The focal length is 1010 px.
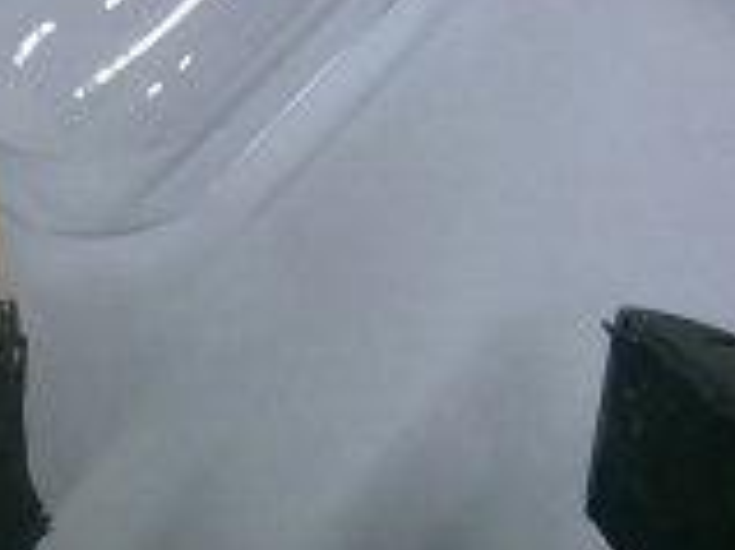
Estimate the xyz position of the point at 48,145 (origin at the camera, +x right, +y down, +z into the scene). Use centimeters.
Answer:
(-4.8, -1.9, 14.6)

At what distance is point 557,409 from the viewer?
137mm

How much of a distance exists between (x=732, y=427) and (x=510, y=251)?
0.07 metres

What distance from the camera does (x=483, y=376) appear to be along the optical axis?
138mm

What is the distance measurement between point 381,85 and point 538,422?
0.06 m

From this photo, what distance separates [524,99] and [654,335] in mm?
69

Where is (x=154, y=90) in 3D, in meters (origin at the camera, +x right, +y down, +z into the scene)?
(-0.033, -0.028, 0.152)

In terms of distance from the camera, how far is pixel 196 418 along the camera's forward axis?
0.431ft

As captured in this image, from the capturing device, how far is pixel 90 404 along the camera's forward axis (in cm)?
13.0

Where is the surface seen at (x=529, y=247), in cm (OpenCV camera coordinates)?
(2.2, -0.4, 14.7)

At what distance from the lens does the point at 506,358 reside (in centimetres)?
14.0

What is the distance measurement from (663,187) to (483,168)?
0.085 feet

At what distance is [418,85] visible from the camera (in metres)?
0.16

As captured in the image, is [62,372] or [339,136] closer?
[62,372]

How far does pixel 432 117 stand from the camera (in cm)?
15.5

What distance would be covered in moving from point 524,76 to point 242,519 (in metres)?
0.08

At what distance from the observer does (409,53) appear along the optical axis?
16.0cm

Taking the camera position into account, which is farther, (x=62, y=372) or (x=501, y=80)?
(x=501, y=80)

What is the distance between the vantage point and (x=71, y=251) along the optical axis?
14.0cm
